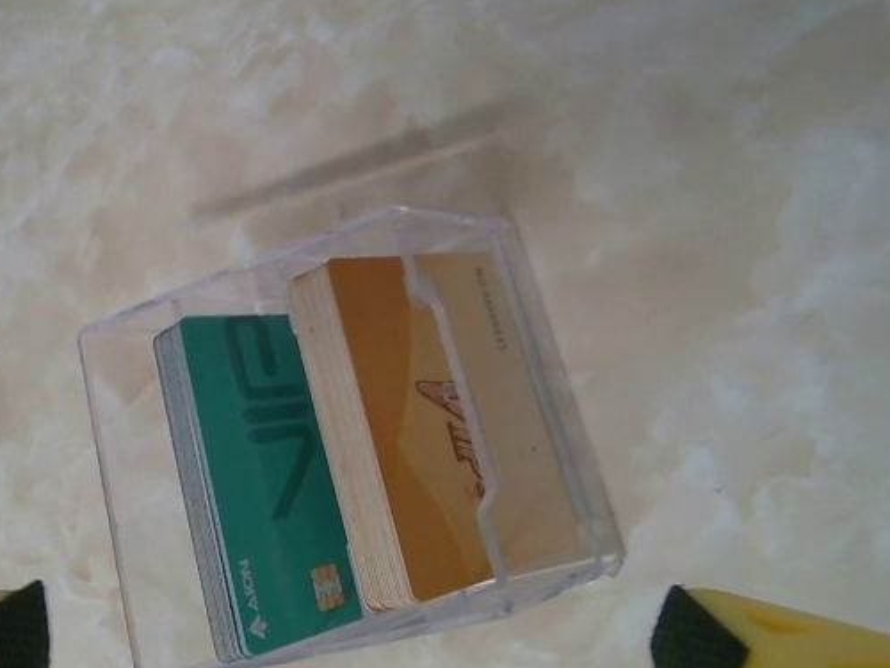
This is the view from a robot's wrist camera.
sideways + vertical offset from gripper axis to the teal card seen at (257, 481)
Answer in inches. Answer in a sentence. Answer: Move the gripper 0.9 inches left and 1.3 inches down.
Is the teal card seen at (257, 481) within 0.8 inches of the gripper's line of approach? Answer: no
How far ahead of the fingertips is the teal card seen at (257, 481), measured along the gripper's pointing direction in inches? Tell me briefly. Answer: Approximately 3.1 inches.
